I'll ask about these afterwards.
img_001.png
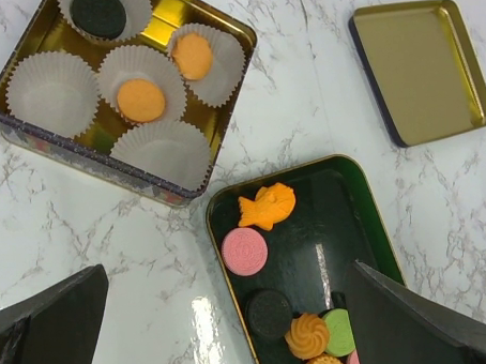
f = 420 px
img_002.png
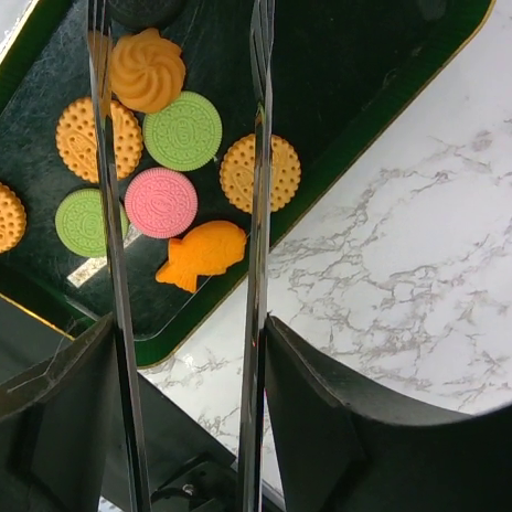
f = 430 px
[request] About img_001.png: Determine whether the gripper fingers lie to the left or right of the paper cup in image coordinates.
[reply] right
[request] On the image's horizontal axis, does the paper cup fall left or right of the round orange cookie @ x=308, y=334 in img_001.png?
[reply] left
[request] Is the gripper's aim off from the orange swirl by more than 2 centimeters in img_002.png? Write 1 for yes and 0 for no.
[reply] 1
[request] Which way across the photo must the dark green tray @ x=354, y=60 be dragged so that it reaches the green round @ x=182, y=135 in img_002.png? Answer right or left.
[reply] left
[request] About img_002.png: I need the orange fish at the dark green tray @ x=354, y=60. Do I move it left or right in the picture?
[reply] right
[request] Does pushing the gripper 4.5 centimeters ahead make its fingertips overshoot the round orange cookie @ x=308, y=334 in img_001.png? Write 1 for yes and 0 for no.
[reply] 0
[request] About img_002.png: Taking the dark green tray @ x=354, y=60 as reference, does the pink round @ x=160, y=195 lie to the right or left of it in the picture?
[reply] left
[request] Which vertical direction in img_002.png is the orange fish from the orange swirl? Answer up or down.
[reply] down
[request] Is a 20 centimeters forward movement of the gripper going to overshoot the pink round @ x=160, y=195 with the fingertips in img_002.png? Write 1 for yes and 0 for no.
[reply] 1
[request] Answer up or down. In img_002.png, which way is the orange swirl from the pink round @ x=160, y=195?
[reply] up
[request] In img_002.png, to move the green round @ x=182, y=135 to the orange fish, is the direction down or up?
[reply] down
